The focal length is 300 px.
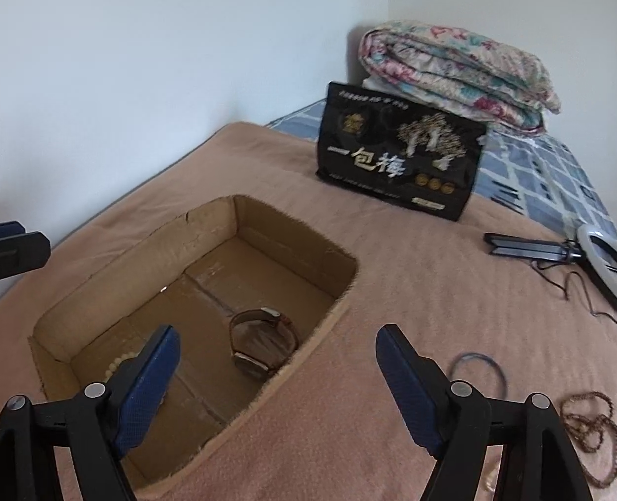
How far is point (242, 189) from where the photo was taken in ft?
1.394

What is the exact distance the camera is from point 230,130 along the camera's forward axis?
21.38 inches

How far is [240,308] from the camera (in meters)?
0.273

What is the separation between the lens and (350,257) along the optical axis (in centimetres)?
25.2

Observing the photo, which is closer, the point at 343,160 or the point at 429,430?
the point at 429,430

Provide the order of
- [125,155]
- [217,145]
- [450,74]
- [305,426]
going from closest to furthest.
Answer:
[305,426] → [125,155] → [217,145] → [450,74]

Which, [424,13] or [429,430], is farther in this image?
[424,13]

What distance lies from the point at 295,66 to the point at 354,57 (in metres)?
0.430

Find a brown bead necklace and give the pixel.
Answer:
(592,427)

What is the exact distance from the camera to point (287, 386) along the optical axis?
229mm

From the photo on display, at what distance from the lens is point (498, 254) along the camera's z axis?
36.5cm

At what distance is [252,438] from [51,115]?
1.384 feet

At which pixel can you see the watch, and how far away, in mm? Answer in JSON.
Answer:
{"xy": [257, 314], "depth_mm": 250}

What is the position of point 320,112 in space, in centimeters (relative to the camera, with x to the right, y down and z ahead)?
(3.7, -36.5, 74.8)

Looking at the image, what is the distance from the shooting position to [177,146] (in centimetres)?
47.4

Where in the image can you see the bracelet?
[119,361]

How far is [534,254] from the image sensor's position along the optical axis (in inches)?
13.91

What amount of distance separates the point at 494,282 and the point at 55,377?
46.5cm

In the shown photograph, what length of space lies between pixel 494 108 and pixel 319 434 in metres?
1.058

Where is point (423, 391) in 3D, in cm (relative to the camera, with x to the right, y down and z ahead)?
(3.3, 3.9, 7.4)
